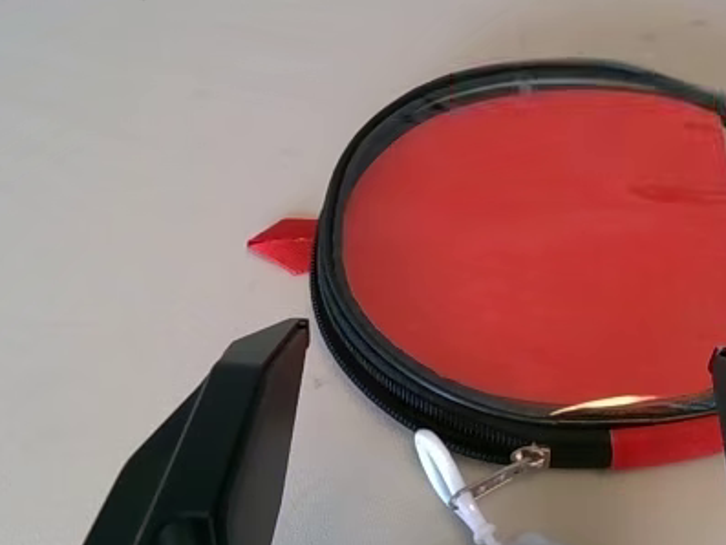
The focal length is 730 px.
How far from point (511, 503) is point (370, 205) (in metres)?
0.119

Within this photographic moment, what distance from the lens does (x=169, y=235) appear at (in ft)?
0.964

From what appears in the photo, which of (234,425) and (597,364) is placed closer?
(234,425)

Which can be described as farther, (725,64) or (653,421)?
(725,64)

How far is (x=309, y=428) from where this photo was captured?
23.4 cm

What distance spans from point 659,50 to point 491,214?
0.462ft

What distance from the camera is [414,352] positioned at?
0.228 metres

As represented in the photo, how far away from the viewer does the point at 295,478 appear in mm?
224

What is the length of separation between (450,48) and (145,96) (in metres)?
0.142

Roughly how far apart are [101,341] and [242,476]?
194 millimetres

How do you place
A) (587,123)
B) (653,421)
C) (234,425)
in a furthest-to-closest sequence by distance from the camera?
(587,123)
(653,421)
(234,425)

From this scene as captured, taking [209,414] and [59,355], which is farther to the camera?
[59,355]

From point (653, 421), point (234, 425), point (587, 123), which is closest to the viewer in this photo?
point (234, 425)

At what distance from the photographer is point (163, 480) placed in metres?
0.084

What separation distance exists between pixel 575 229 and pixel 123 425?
0.548ft

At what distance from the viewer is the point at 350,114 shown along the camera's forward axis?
326 millimetres

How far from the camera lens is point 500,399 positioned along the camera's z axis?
212 millimetres

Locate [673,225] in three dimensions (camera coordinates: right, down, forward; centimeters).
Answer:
(11.0, -1.7, 24.7)

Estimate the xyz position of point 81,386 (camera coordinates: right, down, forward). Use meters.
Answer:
(-0.095, 0.039, 0.255)

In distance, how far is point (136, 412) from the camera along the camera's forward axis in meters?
0.246

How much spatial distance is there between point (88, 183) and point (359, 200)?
12.0cm

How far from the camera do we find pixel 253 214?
0.970ft

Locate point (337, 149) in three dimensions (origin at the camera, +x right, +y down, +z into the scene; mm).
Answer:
(-10, -52, 314)
